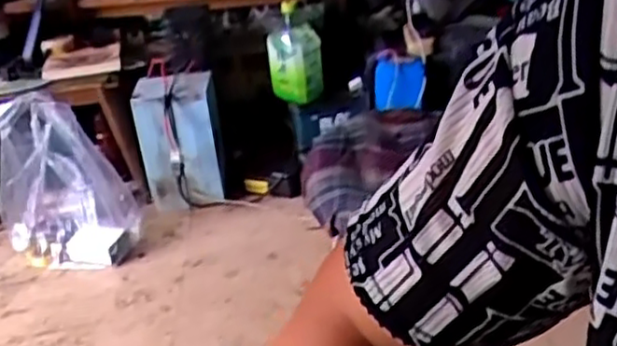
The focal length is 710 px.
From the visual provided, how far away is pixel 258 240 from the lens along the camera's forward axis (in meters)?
1.412

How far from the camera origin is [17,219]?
1.401 metres

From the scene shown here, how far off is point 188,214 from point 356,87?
1.498 ft

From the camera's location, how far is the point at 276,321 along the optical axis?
1234 millimetres

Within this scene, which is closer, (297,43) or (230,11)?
(297,43)

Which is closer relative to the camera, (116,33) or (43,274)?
(43,274)

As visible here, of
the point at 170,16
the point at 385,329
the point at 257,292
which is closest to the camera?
the point at 385,329

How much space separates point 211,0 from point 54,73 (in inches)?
17.10

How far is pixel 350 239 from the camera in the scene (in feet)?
1.227

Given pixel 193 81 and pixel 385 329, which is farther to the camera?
pixel 193 81

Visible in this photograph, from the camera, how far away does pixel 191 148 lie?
4.750 ft

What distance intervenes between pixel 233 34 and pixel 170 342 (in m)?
0.863

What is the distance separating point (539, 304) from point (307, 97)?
122.2cm

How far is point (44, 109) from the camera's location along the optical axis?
1.321m

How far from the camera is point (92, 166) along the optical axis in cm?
132.0

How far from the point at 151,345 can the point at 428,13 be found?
0.936 m

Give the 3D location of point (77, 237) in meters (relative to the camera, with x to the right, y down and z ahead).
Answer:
(-0.461, 0.128, 1.408)

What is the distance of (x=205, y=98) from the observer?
1.490 m

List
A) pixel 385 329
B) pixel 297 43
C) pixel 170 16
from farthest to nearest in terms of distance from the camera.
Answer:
pixel 170 16
pixel 297 43
pixel 385 329

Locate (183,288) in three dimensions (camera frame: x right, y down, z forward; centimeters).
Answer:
(-23.1, 21.4, 131.2)

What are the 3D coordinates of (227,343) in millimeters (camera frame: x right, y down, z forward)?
(-137, 289, 1201)

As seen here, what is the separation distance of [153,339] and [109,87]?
574 mm

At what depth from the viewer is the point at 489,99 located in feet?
0.973
